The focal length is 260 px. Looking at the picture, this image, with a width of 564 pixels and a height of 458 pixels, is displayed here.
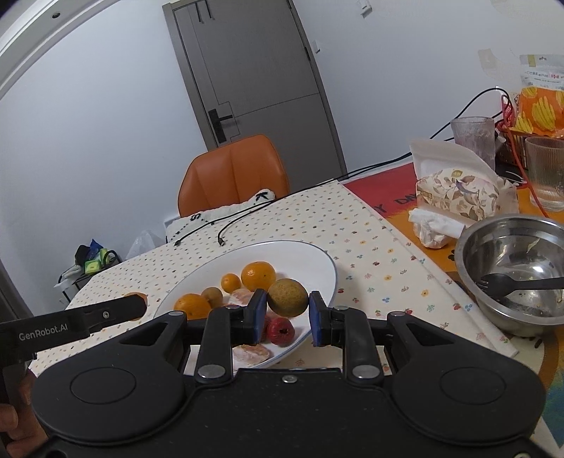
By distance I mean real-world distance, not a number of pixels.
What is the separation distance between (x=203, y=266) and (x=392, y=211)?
0.993 ft

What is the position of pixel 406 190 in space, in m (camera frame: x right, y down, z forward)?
(0.221, -0.079, 0.460)

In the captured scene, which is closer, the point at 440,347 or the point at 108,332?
the point at 440,347

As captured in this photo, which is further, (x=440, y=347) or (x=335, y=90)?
(x=335, y=90)

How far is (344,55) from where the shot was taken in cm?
116.8

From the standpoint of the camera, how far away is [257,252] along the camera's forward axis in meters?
0.340

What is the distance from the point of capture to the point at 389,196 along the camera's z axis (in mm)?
457

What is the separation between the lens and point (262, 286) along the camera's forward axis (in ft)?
0.948

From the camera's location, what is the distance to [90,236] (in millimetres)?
1678

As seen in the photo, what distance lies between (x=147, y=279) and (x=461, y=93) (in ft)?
3.154

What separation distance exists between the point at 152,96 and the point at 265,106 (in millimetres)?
803

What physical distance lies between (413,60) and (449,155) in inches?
28.60

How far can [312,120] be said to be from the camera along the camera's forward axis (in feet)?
5.645

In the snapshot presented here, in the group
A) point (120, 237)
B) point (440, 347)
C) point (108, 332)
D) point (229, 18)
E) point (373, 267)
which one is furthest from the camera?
point (120, 237)

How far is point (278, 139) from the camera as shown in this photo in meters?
1.729

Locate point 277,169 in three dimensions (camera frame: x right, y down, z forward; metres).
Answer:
(-0.040, -0.210, 0.868)

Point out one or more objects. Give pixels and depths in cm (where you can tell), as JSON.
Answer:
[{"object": "orange", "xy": [144, 297]}, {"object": "black fork", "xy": [518, 284]}, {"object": "greenish-brown round fruit", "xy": [287, 298], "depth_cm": 12.7}, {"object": "red fruit", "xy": [280, 330], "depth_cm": 21.6}, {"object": "tissue box", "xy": [458, 194], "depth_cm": 28.0}, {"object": "white plate", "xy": [328, 268], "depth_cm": 25.8}]

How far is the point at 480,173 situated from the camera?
0.831ft
